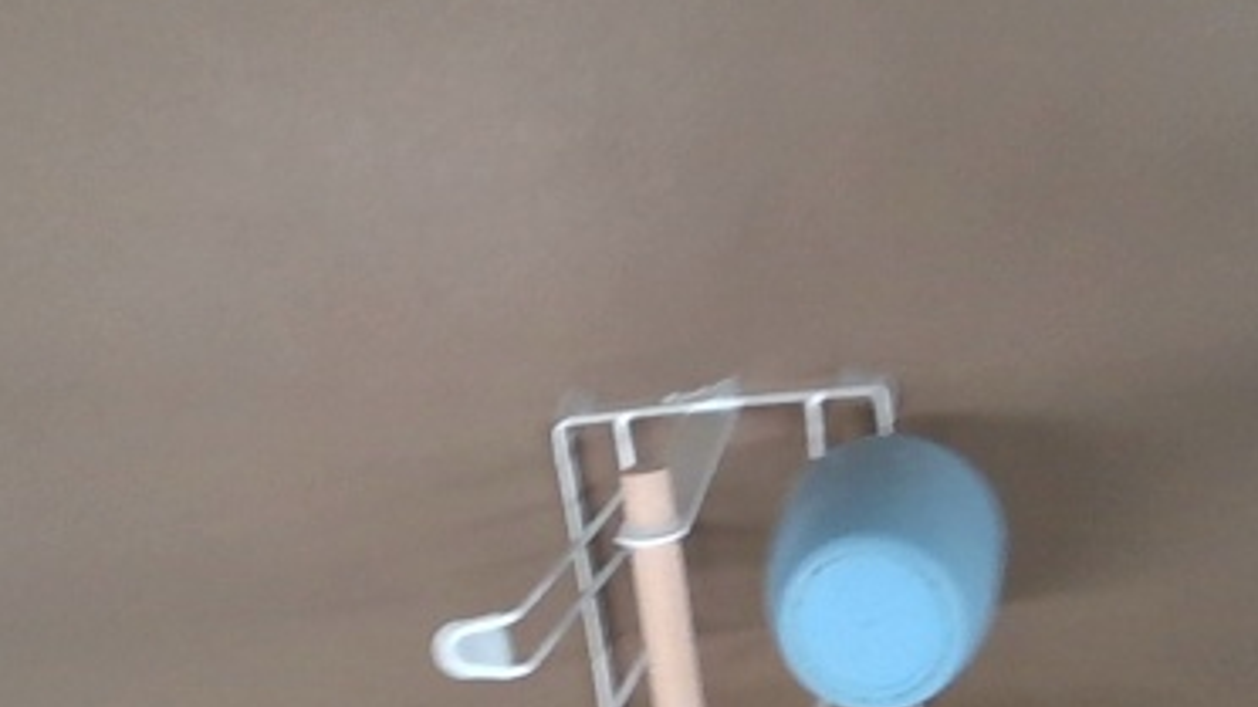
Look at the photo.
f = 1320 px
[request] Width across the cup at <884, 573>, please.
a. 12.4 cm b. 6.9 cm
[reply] b
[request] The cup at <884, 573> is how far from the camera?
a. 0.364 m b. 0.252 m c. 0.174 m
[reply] a
